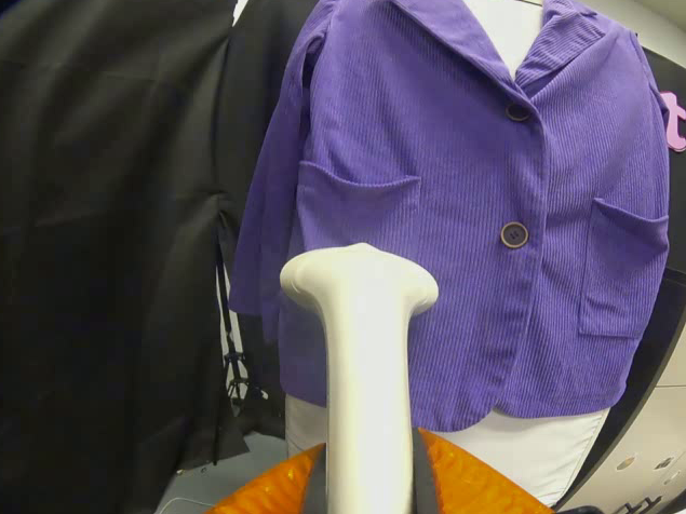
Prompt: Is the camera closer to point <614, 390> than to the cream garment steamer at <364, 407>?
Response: No.

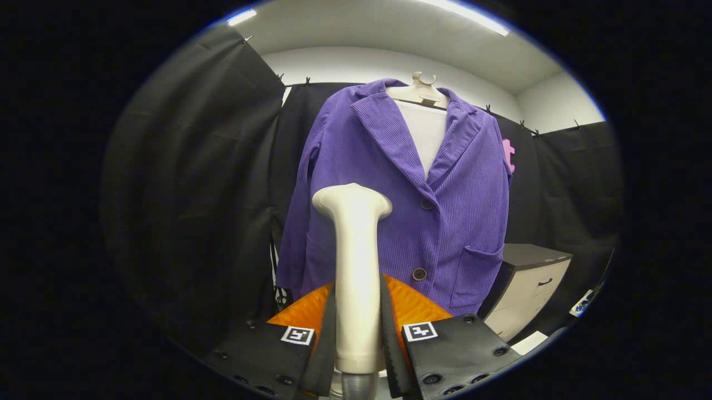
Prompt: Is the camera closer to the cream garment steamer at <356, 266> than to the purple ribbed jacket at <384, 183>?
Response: Yes.

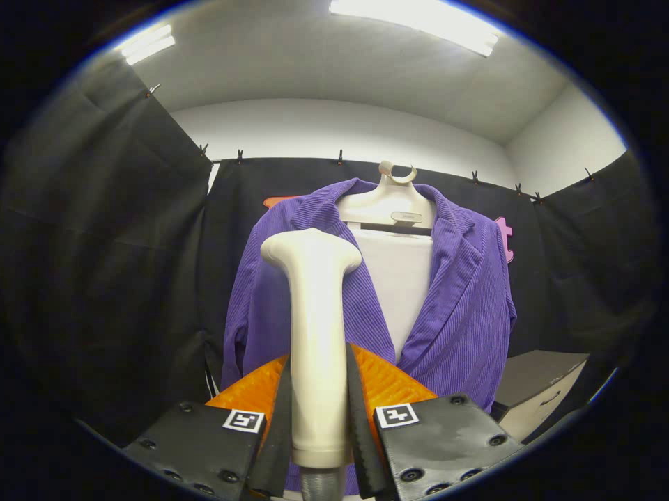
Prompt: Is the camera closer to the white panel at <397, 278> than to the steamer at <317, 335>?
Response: No.

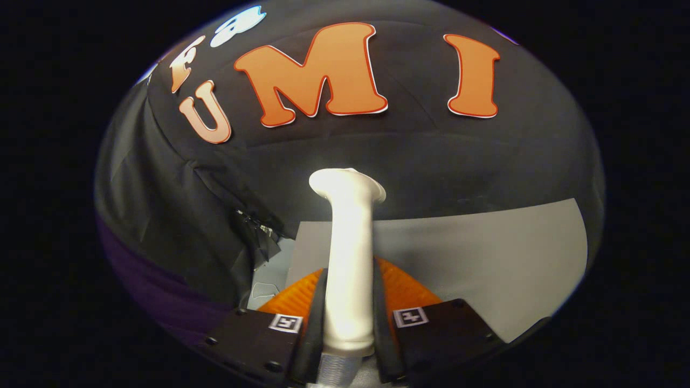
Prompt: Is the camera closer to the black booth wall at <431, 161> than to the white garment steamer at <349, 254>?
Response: No.

